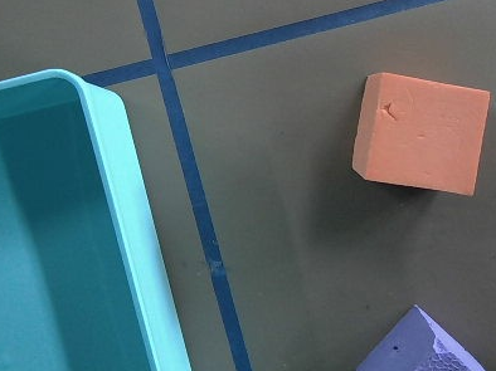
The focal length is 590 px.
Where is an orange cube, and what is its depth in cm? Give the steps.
Pixel: (422, 132)
Edges: (411, 186), (429, 81)
Size in pixels = √((429 - 411)² + (186 - 81)²) = 107 px
Actual size ≈ 6.0 cm
Depth = focal length × actual size / size in pixels = 590 × 6.0 / 107 = 33.1 cm
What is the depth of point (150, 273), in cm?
32.0
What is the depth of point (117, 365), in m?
0.37
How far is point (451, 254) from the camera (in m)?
0.39
